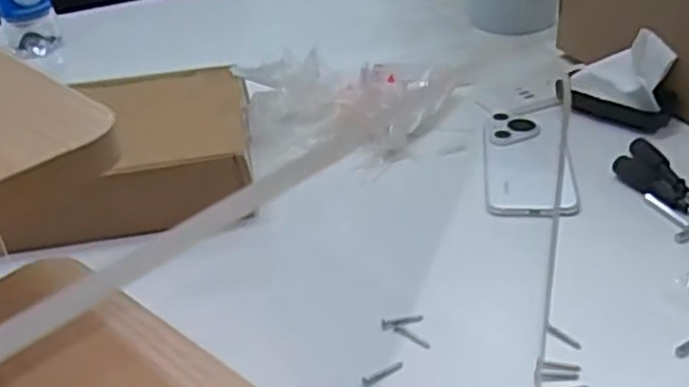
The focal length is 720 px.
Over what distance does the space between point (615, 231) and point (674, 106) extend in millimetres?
207

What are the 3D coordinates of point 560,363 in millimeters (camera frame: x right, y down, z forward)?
(131, 103, 439)

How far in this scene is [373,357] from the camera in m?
0.447

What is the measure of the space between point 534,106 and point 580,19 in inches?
7.51

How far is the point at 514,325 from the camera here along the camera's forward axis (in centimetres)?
46.5

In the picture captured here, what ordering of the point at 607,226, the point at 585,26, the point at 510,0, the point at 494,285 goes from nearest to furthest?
the point at 494,285
the point at 607,226
the point at 585,26
the point at 510,0

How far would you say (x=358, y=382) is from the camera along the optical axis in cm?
43.1

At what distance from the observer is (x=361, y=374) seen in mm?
435

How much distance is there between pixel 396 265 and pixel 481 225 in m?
0.080

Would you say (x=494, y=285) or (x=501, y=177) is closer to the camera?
(x=494, y=285)

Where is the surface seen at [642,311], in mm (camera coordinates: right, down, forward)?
(194, 77, 472)

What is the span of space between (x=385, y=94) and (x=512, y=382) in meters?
0.346

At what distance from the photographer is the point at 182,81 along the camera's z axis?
702 millimetres

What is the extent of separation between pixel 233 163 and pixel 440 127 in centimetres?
20.7

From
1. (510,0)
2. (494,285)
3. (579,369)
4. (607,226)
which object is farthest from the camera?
(510,0)

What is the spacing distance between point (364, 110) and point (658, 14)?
360mm

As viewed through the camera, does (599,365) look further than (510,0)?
No

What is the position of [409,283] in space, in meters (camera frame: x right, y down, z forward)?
(0.045, 0.063, 0.505)

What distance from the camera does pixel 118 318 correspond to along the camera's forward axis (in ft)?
0.849

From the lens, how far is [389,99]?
2.294 ft

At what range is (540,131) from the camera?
0.657m

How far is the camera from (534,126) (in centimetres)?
65.7

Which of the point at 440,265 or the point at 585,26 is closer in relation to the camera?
the point at 440,265
